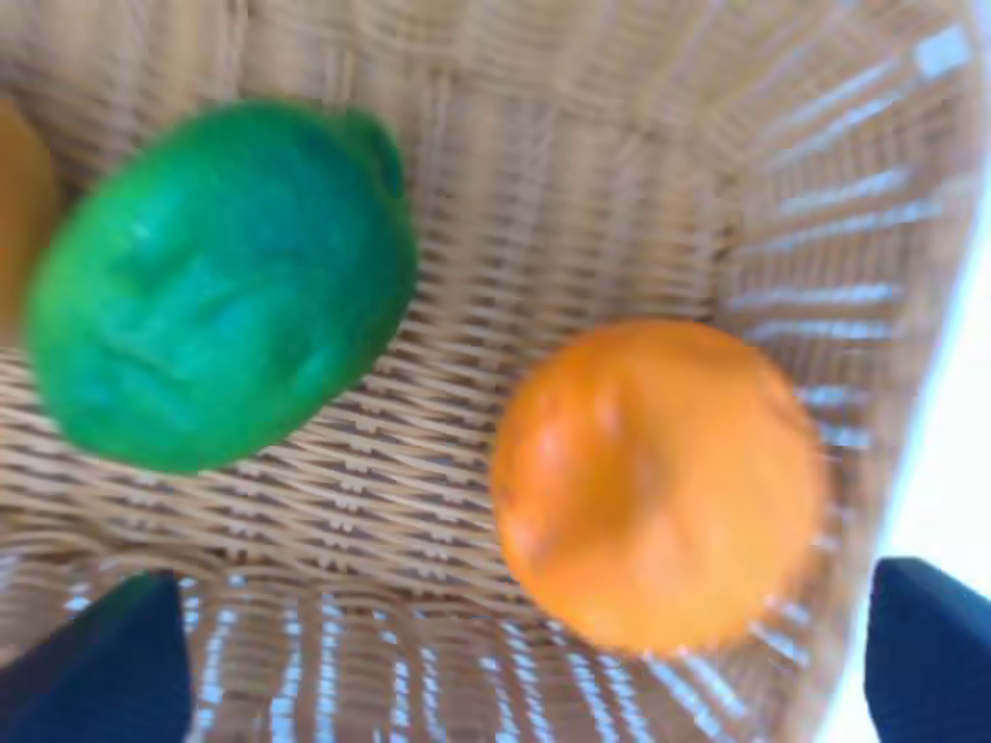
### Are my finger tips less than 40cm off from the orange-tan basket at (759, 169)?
yep

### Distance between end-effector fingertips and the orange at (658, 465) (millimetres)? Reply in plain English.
The gap from the gripper tips to the orange at (658, 465) is around 85mm.

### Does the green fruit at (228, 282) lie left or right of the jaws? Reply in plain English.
Measured against the claw, the green fruit at (228, 282) lies left.

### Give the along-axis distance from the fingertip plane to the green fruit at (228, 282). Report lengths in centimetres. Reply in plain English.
The approach depth from the fingertips to the green fruit at (228, 282) is about 6.8cm.

